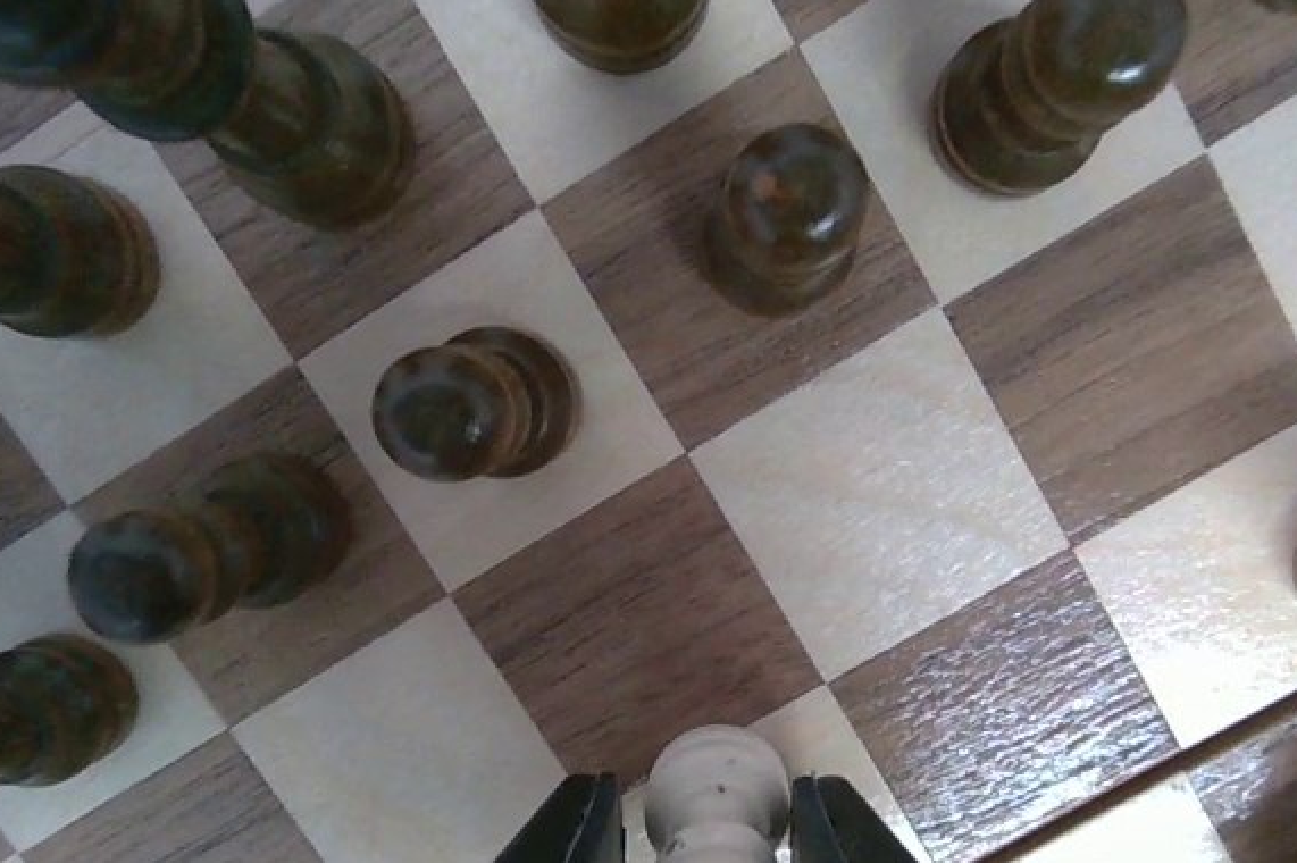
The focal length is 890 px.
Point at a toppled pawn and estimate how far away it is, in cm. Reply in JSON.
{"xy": [264, 532], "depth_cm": 8.3}
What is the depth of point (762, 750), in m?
0.10
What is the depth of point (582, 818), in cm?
7.9
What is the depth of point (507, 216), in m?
0.09
